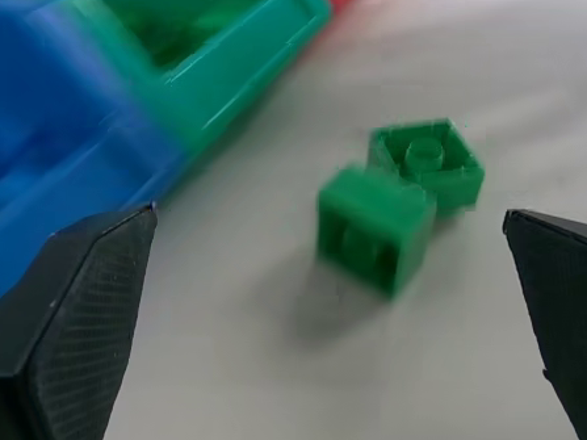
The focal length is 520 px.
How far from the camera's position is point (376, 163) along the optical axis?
18.3 centimetres

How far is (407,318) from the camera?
0.16 meters

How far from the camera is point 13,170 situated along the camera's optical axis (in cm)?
17.2

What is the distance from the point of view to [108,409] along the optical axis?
0.254ft

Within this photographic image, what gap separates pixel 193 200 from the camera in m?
0.20

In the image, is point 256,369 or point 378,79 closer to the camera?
point 256,369

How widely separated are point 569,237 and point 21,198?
12.9 centimetres

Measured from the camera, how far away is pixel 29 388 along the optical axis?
0.187ft

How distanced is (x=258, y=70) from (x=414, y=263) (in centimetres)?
9.7

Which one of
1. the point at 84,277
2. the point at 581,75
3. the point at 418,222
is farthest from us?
the point at 581,75

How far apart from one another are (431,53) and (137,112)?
16.5 centimetres

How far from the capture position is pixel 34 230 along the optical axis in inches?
5.35

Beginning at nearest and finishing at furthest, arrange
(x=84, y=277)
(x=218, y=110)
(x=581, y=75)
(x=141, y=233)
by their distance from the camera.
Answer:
1. (x=84, y=277)
2. (x=141, y=233)
3. (x=218, y=110)
4. (x=581, y=75)

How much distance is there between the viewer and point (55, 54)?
149mm

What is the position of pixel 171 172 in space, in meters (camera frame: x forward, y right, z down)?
(0.167, -0.039, -0.015)

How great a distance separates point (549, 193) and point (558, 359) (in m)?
0.12

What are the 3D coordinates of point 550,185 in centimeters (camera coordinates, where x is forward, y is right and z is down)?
(19.1, 9.6, -1.3)

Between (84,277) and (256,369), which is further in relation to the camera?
(256,369)

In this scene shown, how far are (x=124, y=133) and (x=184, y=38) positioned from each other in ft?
0.35

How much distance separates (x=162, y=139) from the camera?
0.17 m

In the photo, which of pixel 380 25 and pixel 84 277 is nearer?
pixel 84 277

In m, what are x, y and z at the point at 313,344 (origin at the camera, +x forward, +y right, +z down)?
(0.157, 0.006, 0.037)
